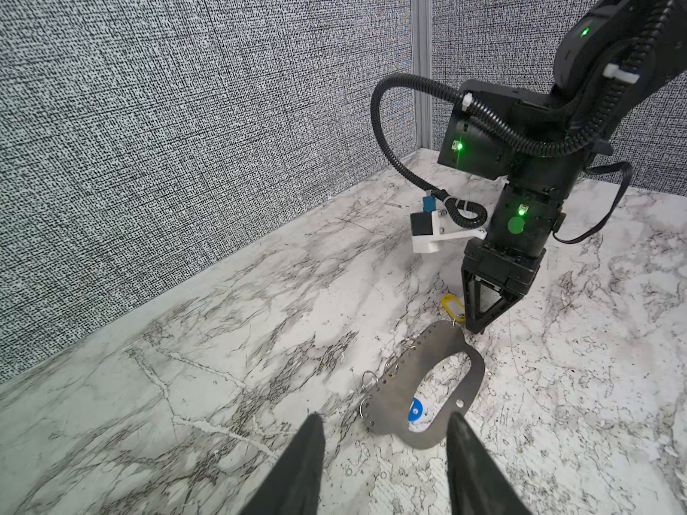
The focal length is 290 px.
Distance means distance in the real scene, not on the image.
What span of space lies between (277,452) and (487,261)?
0.866ft

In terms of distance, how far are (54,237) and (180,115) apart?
0.780 ft

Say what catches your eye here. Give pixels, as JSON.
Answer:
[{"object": "keyring", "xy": [403, 387]}]

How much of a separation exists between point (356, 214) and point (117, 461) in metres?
0.469

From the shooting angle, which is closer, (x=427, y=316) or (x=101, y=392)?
(x=427, y=316)

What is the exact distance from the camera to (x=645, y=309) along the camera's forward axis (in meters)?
0.295

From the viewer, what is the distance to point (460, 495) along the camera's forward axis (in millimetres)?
71

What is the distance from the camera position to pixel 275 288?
468 millimetres

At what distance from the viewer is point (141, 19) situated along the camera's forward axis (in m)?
0.441

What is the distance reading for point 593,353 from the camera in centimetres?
27.3

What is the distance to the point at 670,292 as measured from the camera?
0.303 metres

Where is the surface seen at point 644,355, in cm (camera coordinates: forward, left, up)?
(25.8, -31.5, -9.6)

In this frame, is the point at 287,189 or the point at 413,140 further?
the point at 413,140

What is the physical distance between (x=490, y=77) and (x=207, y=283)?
0.744 meters

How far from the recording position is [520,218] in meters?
0.244

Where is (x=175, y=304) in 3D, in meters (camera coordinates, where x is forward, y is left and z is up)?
(0.492, 0.259, -0.070)

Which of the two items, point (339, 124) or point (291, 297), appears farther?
point (339, 124)

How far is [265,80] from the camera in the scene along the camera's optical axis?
1.854 feet
